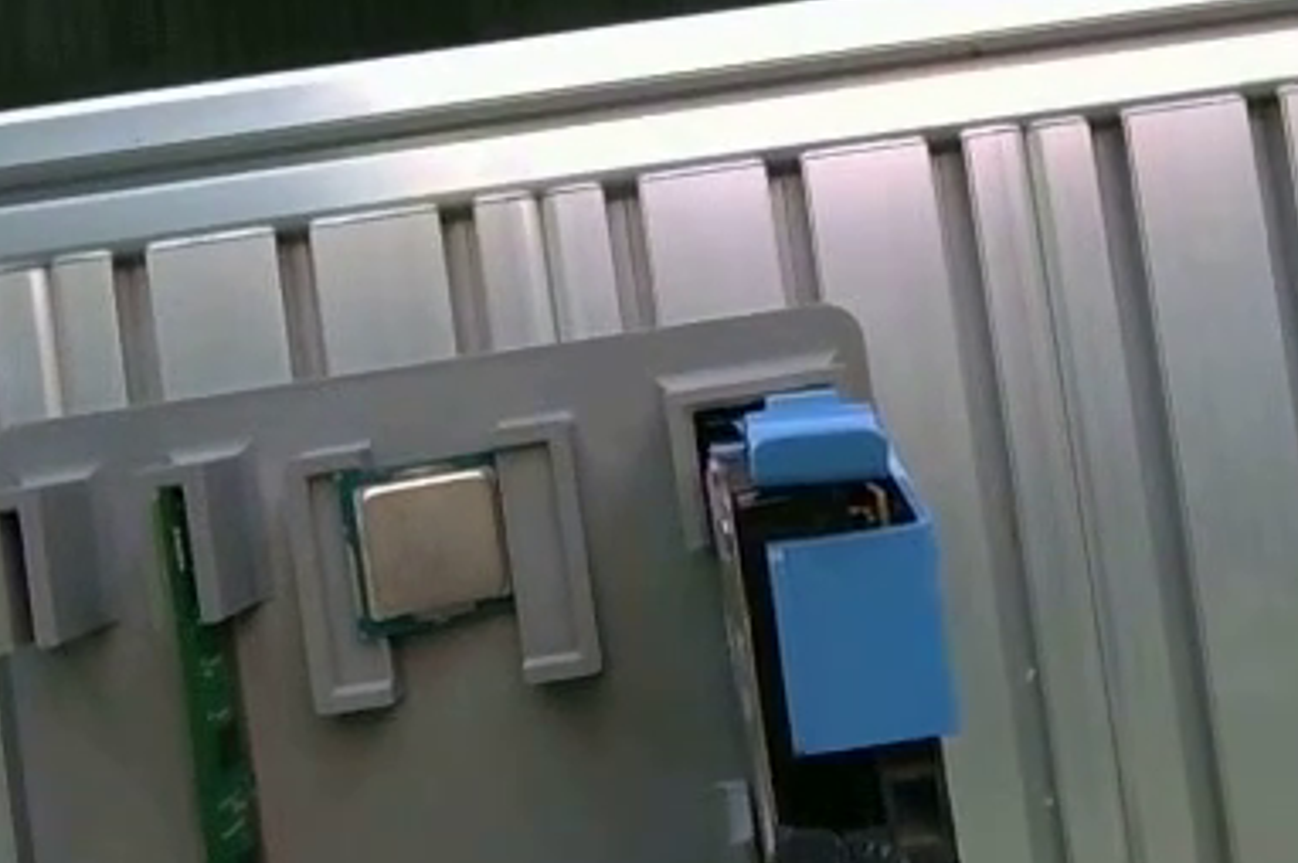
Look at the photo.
[request] Before the grasp: does the square metal-capped processor chip fit within a 0.059m grip aperture? (yes/no)
[reply] Yes
[request] Can you measure the long green memory stick near [225, 806] to the square metal-capped processor chip near [429, 552]? [meters] Just the number.
[reply] 0.070
